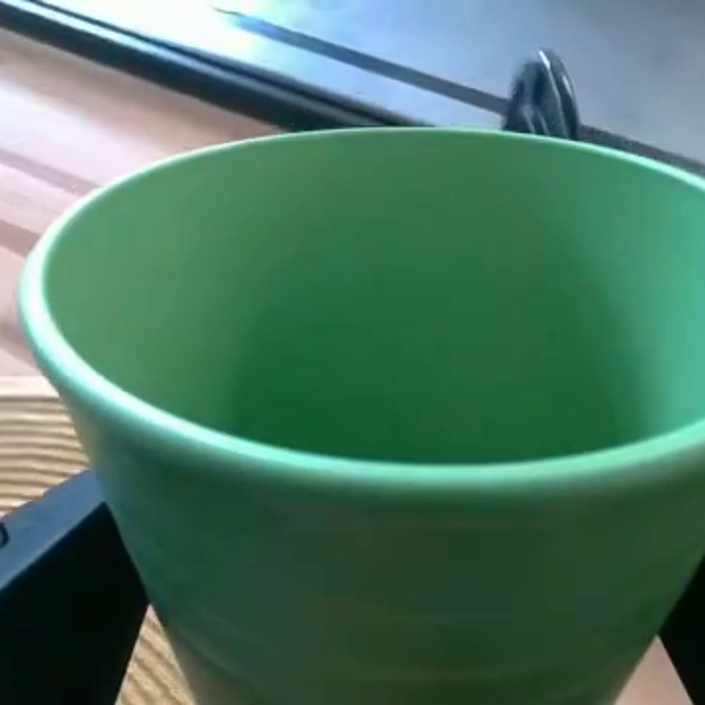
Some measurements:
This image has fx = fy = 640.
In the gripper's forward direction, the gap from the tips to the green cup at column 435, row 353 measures 1.2 centimeters.
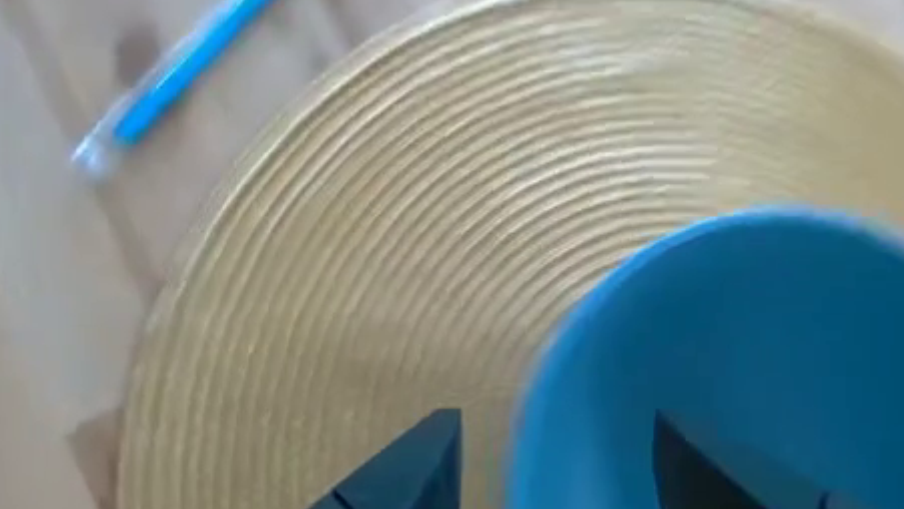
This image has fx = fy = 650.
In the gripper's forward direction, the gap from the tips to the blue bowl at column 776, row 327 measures 8.9 centimeters.
